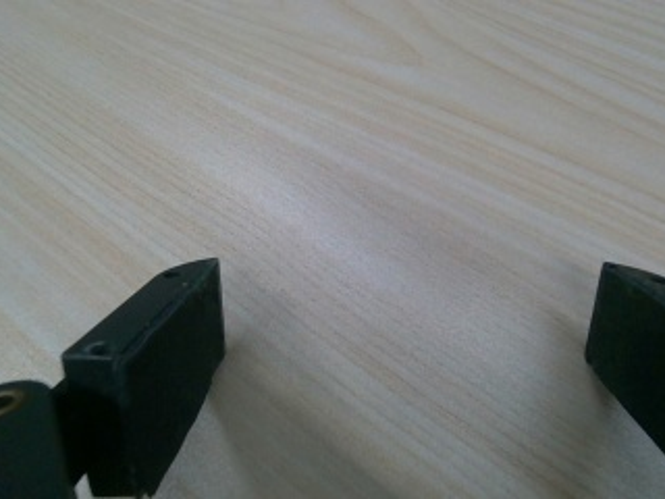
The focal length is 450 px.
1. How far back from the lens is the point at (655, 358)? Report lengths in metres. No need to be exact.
~0.07 m.
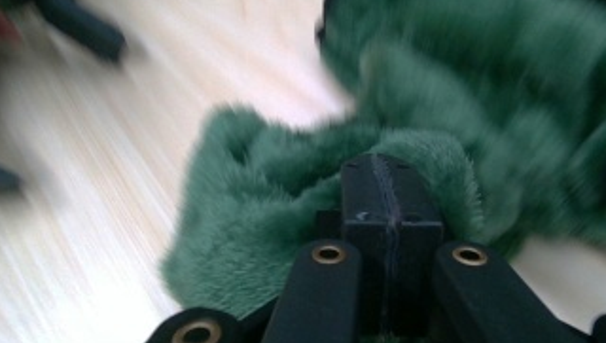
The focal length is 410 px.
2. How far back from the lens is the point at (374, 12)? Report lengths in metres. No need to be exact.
~0.16 m.
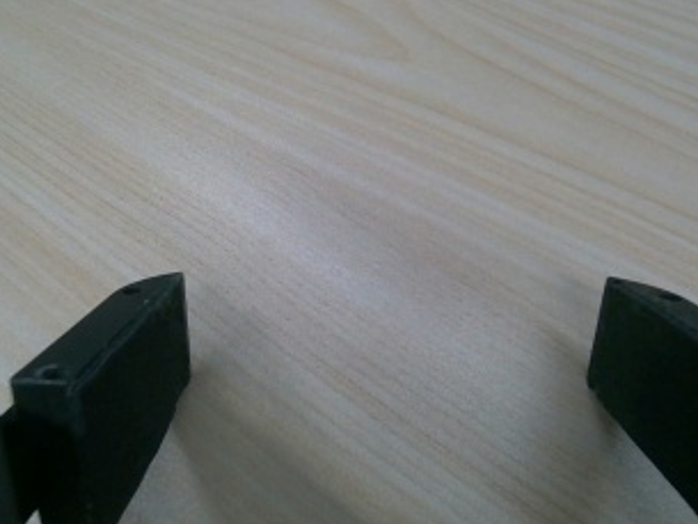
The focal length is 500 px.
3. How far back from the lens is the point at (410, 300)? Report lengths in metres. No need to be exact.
~0.11 m.
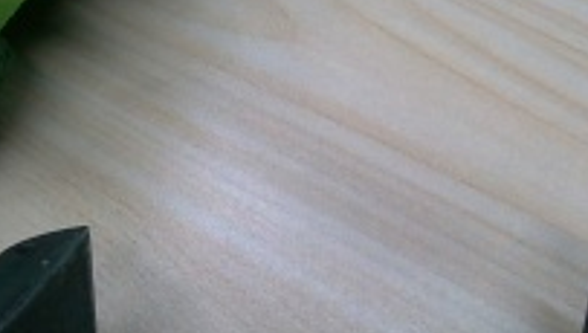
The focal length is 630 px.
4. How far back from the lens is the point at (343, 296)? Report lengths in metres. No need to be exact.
~0.11 m.
